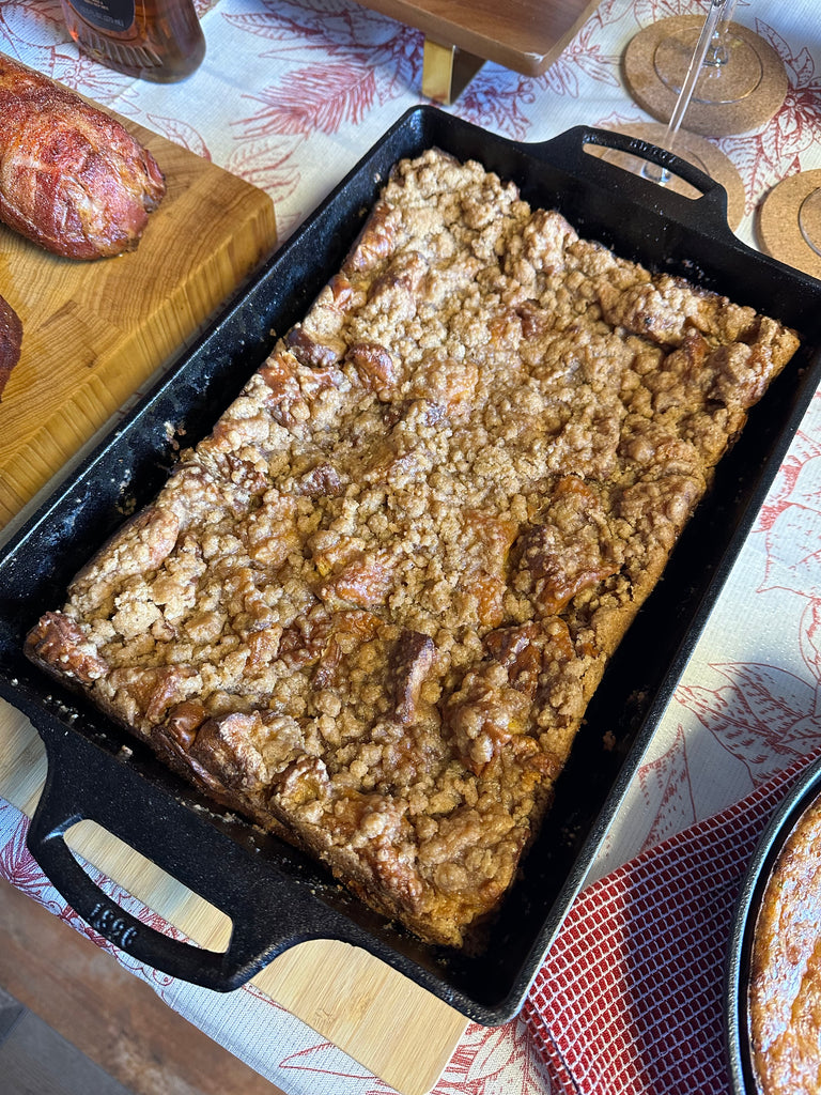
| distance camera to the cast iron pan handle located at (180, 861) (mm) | 479 |
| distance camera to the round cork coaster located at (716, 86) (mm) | 766 |
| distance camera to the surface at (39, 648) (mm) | 517 |
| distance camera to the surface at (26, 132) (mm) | 626 |
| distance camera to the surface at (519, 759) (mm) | 511 |
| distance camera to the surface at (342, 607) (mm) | 544 |
